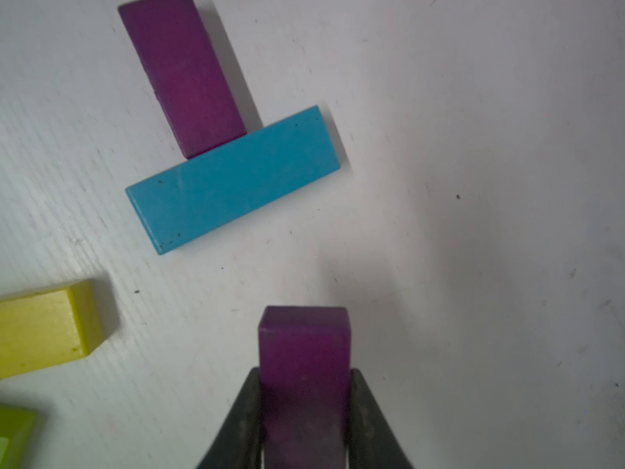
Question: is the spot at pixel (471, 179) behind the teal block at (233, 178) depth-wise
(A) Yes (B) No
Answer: (A)

